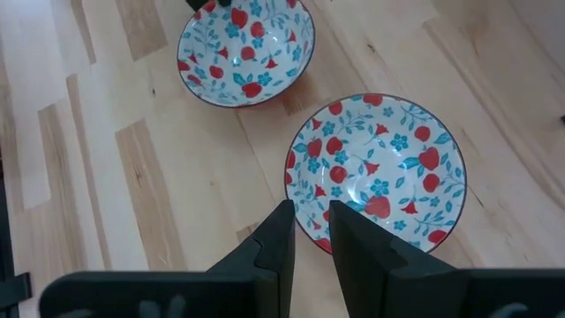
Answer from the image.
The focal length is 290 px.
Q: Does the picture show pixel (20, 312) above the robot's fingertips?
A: No.
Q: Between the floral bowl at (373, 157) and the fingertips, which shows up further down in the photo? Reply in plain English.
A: The fingertips are further down in the photo.
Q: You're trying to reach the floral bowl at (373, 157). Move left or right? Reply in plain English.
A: Aligning the TCP with the floral bowl at (373, 157) requires a shift to the right.
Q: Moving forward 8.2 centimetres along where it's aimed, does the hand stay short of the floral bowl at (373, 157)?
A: Yes
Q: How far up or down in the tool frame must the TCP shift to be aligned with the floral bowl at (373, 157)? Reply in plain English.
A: The up/down move of the end effector in its own frame that lines it up with the floral bowl at (373, 157) is 2.6 centimetres down.
